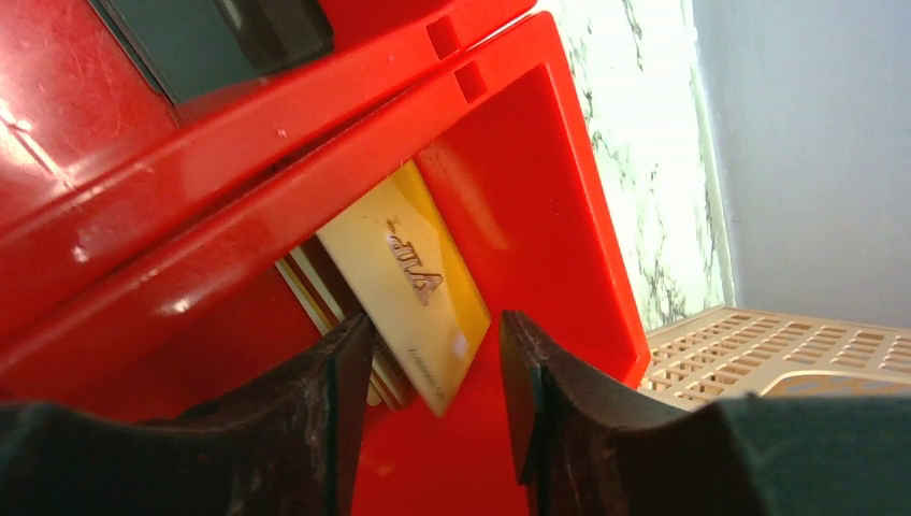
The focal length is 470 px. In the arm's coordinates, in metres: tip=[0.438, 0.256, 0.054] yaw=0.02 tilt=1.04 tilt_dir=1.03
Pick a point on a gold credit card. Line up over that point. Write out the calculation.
Gold credit card: at (387, 241)
Spot straight below the gripper: (409, 312)
Error right in the image ≈ -0.008 m
Error up in the image ≈ 0.025 m
Image right, in the arm's axes = (cos(yaw), sin(yaw)) = (cos(0.02), sin(0.02)) = (1.000, 0.020)
Image up, in the arm's axes = (-sin(yaw), cos(yaw)) = (-0.020, 1.000)
Move = error right × image right + error up × image up = -0.008 × (1.000, 0.020) + 0.025 × (-0.020, 1.000) = (-0.009, 0.025) m
Goal = tip + move = (0.438, 0.256) + (-0.009, 0.025) = (0.429, 0.281) m
Distance to move = √((-0.009)² + 0.025²) = 0.027 m
Lined up before moving (within 0.02 m)? 0.027 ≥ 0.02, so no
